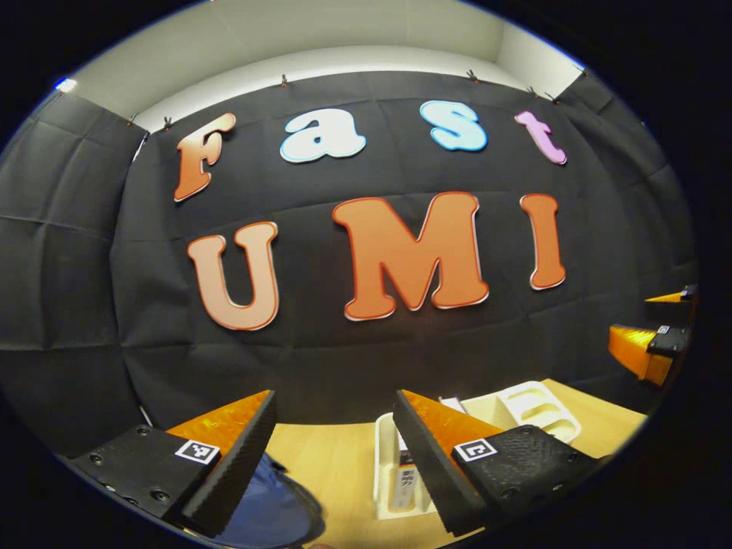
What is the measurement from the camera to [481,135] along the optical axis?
54.1cm

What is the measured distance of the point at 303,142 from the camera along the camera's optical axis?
0.567 meters

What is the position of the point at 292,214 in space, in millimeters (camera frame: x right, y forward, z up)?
(-184, 586, 176)

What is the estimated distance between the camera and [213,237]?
587 millimetres

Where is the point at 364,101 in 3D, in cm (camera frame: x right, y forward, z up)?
(2.1, 56.5, 59.3)

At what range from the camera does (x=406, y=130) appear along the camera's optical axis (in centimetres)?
56.9

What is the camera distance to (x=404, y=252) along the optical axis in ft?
1.896

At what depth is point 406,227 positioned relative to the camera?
0.573 m

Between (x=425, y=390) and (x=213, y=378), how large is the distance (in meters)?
0.661

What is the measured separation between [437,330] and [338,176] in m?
0.514

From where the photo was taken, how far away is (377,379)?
614mm

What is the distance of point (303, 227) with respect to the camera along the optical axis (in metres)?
0.588

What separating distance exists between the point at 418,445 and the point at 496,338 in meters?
0.605

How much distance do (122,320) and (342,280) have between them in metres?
0.750

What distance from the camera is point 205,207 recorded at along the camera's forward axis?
0.584 meters

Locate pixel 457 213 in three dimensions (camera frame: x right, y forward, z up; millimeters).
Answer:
(231, 564, 173)

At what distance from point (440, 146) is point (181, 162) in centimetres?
82.2

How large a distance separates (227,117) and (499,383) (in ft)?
4.327
